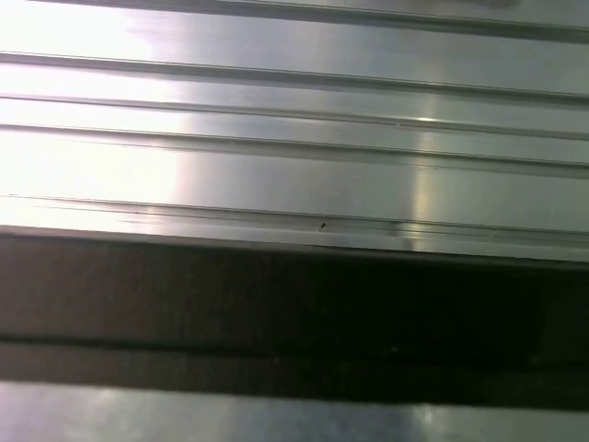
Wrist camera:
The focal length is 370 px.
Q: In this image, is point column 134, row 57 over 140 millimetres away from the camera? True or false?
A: True
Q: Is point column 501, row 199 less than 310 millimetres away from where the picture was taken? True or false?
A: True
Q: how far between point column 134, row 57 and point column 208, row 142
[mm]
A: About 61 millimetres
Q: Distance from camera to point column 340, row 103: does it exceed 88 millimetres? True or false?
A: True
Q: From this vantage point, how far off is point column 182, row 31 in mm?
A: About 200 millimetres
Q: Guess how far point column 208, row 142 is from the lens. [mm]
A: About 205 millimetres
